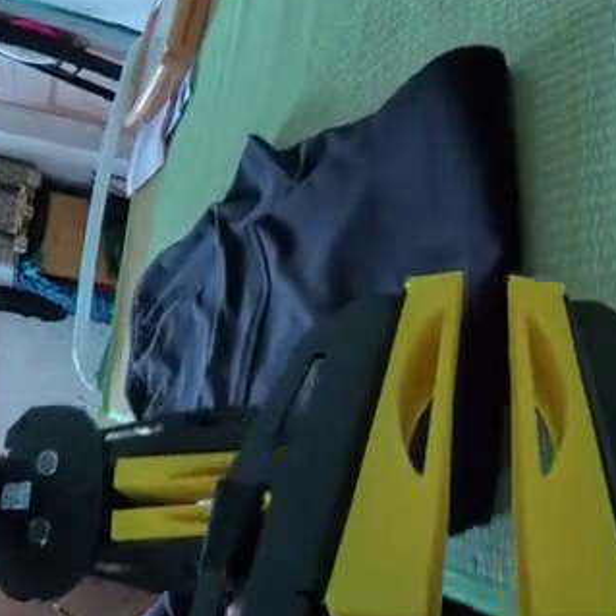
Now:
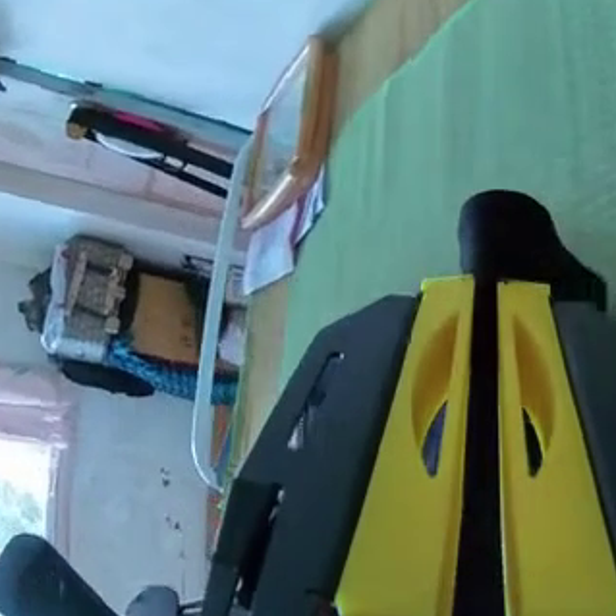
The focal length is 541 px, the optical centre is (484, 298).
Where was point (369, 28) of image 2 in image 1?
out of view
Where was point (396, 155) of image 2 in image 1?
[245, 34]
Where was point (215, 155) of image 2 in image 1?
[109, 59]
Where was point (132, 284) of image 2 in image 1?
[41, 203]
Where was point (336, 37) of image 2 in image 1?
out of view
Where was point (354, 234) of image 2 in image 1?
[210, 119]
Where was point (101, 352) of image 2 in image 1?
[11, 273]
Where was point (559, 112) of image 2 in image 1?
out of view
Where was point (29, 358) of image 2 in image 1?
out of view
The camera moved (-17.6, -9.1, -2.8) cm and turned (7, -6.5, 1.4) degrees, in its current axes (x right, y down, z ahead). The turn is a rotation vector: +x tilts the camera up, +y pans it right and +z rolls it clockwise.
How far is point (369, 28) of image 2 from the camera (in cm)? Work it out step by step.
Same point in image 1: out of view, so can't triangulate
Depth ≈ 126.1 cm
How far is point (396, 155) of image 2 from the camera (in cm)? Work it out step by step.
Same point in image 1: (245, 34)
Lens distortion: too large to triangulate
Depth ≈ 99.2 cm
